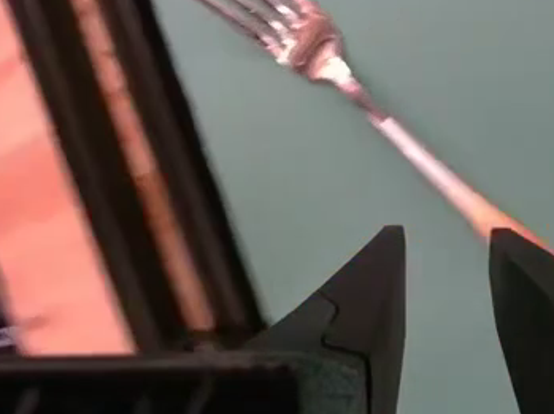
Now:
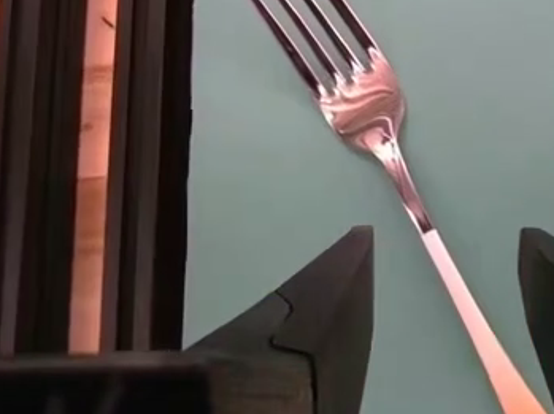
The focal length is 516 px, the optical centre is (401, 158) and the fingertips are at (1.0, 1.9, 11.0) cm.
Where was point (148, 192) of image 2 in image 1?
[183, 169]
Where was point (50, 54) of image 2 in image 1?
[77, 95]
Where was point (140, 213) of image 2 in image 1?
[184, 186]
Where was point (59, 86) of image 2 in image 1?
[92, 115]
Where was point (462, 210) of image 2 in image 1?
[407, 91]
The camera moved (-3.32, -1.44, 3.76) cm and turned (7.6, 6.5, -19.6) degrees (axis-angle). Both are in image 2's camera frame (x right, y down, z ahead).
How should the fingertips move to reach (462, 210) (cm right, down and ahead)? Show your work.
In image 1: (407, 91)
Lens distortion: small
Without the rotation = (407, 91) rotated by (-7.6, -6.5, 19.6) degrees = (360, 154)
Shift in x = 360 - 462 = -102 px
Pixels from centre = 360 - 401 = -41 px
Depth = (focal length * move right - pixels from centre * move ahead) / shift = (516 * (-3.32) - (-41) * 3.76) / (-102) = (-1713.12 - (-154.16)) / (-102) = -1558.96 / (-102) = 15.3 cm
Right of the camera = (x - centre x) * depth / focal length = (462 - 401) * 15.3 / 516 = 1.8 cm
Down from the camera = (y - centre y) * depth / focal length = (210 - 158) * 15.3 / 516 = 1.5 cm
From the fingertips = (right, down, depth) - fingertips = (1.8, 1.5, 15.3) - (1.0, 1.9, 11.0) = (0.8, -0.4, 4.3) cm
If I closed now, would that point be between the fingertips? no
